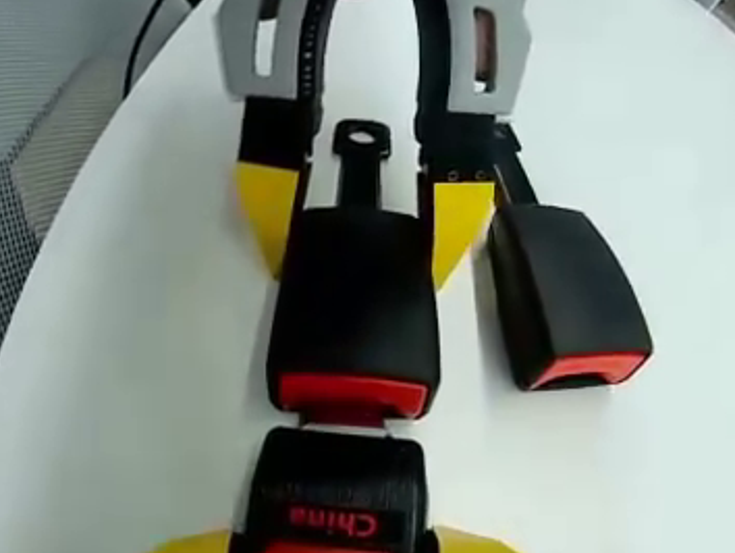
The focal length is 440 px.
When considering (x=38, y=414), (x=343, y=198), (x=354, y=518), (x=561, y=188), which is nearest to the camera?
(x=354, y=518)

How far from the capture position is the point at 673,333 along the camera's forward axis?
0.595 ft

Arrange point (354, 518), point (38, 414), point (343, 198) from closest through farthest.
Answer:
point (354, 518)
point (38, 414)
point (343, 198)

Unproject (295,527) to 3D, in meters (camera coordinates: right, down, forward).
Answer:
(-0.017, 0.063, 0.097)

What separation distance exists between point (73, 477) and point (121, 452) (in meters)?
0.022

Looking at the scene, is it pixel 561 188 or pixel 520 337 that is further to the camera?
pixel 561 188

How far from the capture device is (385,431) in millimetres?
128

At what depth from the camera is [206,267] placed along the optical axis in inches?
6.83

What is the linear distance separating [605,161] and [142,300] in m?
0.278

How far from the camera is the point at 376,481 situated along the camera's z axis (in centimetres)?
10.8

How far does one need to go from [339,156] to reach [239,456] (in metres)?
0.147

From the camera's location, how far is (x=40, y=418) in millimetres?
127

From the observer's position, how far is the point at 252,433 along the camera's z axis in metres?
0.136

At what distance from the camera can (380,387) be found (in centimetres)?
12.1

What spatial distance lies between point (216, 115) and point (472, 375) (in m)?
0.199

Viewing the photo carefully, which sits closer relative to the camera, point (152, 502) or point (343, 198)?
point (152, 502)

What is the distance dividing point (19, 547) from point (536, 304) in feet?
0.674

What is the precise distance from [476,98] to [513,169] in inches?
3.48

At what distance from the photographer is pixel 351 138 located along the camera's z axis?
0.220 metres

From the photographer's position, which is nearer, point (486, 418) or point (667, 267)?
point (486, 418)

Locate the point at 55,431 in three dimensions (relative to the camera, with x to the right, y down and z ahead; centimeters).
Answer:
(-11.6, 5.4, 12.6)

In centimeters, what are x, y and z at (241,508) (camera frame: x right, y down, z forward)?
(-3.9, 7.3, 12.1)

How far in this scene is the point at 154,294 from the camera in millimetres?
164
